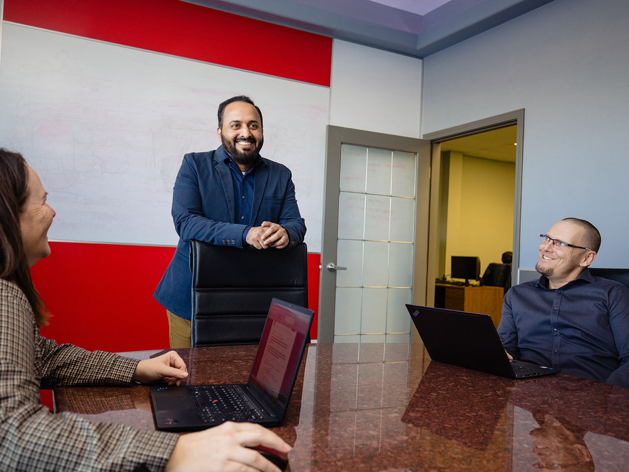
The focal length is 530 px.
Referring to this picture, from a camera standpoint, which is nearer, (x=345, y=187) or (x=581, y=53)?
(x=581, y=53)

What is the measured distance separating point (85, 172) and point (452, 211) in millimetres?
5994

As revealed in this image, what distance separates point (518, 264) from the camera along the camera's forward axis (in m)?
3.73

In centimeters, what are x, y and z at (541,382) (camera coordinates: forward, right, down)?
(139, 60, 39)

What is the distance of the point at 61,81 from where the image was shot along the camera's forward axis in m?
3.48

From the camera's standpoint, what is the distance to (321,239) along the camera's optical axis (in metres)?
4.32

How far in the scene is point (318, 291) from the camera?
437cm

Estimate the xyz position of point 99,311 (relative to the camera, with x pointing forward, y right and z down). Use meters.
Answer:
(3.58, -1.45, 0.51)

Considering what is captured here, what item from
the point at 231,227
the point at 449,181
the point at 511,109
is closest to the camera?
the point at 231,227

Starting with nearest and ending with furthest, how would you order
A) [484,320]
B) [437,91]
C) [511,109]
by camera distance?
1. [484,320]
2. [511,109]
3. [437,91]

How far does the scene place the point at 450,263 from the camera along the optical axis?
824cm

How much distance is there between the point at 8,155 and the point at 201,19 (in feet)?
11.0

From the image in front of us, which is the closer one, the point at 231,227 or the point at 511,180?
the point at 231,227

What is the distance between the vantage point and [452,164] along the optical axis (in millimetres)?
8166

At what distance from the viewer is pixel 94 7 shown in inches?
141

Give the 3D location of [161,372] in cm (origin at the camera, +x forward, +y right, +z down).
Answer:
(116, -33, 30)

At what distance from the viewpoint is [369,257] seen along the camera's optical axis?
4.54m

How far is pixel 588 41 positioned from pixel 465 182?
16.7ft

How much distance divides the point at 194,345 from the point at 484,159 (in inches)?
306

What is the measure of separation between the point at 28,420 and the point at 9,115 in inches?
127

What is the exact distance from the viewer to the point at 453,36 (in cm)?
431

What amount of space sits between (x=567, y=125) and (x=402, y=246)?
66.2 inches
